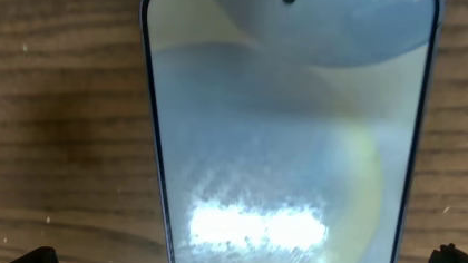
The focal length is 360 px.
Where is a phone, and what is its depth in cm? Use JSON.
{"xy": [290, 55], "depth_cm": 9.3}
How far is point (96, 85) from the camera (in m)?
0.10
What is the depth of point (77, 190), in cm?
11.9
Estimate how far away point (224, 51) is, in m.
0.09
